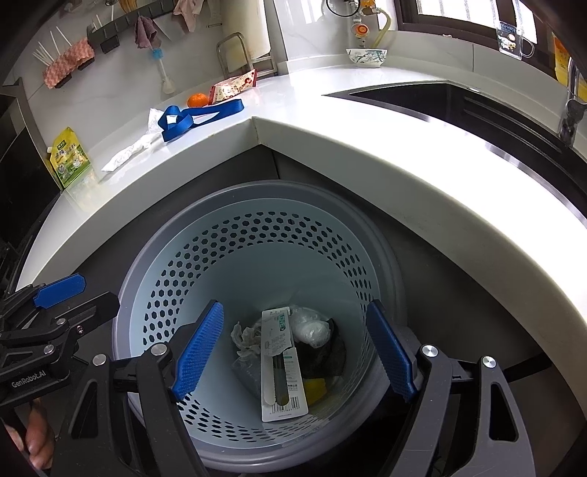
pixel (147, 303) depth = 20.8cm
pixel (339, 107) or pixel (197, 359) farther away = pixel (339, 107)
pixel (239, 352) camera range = 33.9cm
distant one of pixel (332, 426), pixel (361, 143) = pixel (361, 143)
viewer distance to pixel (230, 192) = 23.6cm
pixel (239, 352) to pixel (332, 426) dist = 27.8cm
